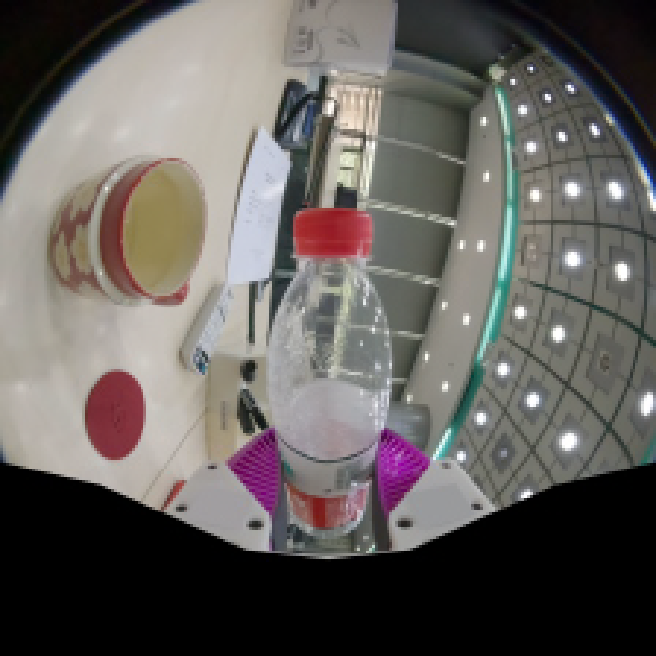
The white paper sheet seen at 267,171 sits 41.5 centimetres from the camera.
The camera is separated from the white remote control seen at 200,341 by 28.7 centimetres.
